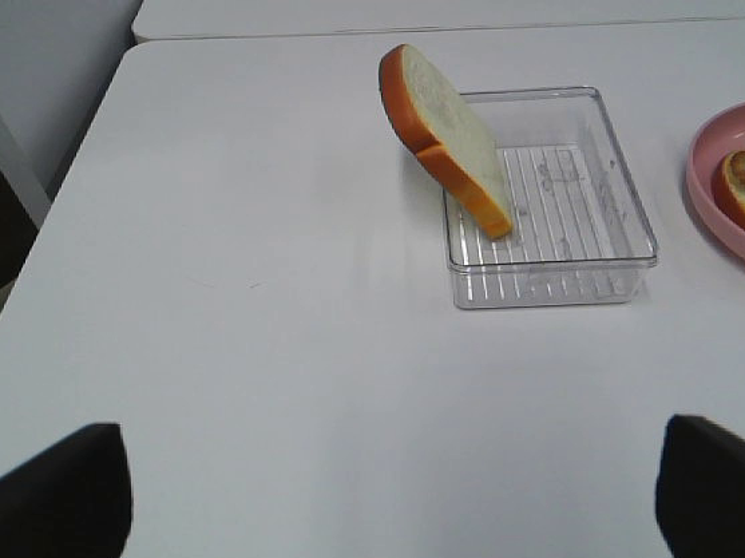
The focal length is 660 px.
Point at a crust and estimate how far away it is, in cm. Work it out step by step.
Pixel: (495, 221)
Edge pixels: (382, 59), (490, 237)
Span in the image = √((490 - 382)² + (237 - 59)²) = 208 px
Physical span ≈ 14.5 cm
Distance from the camera = focal length · physical span / span in the image = 660 · 14.5 / 208 = 46.0 cm
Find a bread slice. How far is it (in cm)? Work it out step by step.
Pixel: (430, 117)
Edge pixels: (381, 60), (510, 210)
Span in the image = √((510 - 381)² + (210 - 60)²) = 198 px
Physical span ≈ 14.1 cm
Distance from the camera = focal length · physical span / span in the image = 660 · 14.1 / 198 = 47.0 cm
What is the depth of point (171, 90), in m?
0.64
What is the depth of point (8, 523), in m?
0.09
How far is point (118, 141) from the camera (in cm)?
59.1
